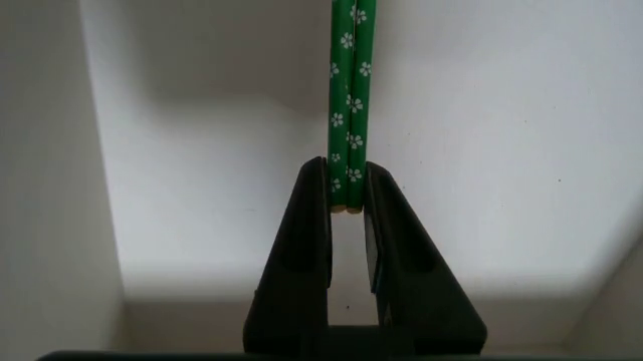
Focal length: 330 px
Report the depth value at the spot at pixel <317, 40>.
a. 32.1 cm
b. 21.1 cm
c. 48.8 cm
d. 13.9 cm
d.
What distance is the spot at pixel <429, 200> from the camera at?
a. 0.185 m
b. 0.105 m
a.
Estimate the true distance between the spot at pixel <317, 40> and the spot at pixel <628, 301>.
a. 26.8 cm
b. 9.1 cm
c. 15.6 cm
a.
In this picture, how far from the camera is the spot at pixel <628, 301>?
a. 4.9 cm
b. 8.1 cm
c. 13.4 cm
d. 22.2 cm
d.
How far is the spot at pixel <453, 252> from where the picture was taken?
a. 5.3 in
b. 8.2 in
b.
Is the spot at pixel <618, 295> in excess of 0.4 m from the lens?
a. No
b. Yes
a.
